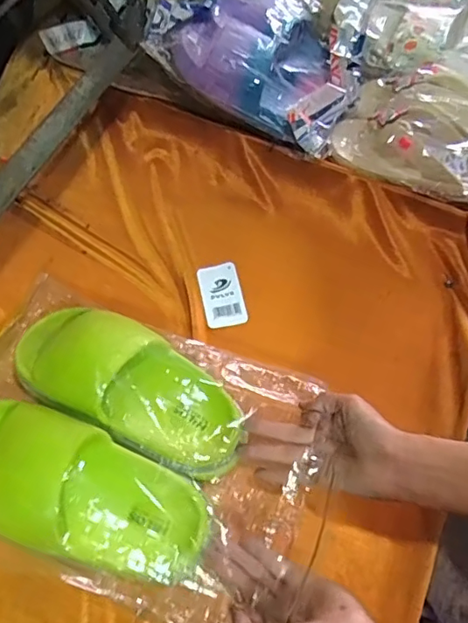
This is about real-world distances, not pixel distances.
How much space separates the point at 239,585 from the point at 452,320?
1.074 ft

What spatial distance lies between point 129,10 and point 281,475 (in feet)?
1.750

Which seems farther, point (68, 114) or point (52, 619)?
point (68, 114)

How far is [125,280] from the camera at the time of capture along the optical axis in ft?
1.987

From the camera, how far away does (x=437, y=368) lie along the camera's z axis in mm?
534

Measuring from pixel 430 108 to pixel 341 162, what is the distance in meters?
0.125

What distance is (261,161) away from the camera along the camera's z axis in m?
0.649

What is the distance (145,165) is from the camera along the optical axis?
675 millimetres

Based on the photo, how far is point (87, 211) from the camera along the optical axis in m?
0.652

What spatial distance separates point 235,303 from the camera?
1.944ft

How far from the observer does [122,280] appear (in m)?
0.606

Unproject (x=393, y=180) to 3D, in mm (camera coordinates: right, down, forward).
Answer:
(190, -157, 626)

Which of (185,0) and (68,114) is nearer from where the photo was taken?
(68,114)

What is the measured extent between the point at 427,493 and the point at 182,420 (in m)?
0.202

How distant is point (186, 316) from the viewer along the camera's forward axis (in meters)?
0.583

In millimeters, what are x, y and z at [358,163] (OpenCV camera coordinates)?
(149, -178, 630)

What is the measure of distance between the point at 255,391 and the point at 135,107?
41.8cm

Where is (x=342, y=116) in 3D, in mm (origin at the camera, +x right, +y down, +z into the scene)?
(140, -253, 676)

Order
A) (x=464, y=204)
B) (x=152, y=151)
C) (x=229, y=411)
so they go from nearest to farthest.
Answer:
1. (x=229, y=411)
2. (x=464, y=204)
3. (x=152, y=151)

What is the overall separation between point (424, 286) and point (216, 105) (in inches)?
12.62

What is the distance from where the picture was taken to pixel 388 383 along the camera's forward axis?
1.796 ft

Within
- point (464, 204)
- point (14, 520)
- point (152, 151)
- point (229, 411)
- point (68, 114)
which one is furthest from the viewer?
point (152, 151)

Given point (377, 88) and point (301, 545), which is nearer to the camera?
point (301, 545)
